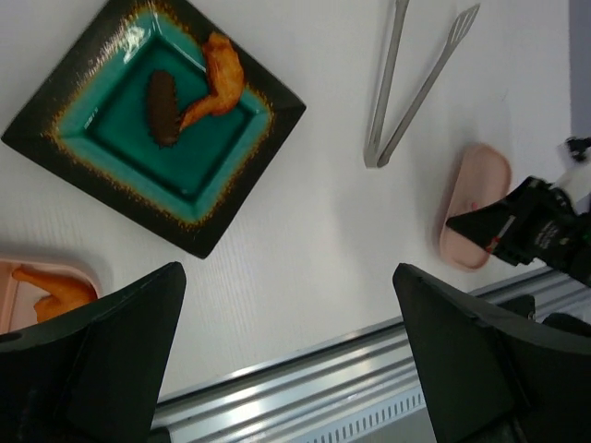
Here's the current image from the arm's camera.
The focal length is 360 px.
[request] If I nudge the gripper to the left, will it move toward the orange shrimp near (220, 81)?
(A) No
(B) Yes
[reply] (B)
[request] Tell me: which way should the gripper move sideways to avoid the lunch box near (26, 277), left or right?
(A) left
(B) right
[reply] (B)
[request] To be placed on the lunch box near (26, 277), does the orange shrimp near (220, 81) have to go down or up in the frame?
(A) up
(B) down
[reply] (B)
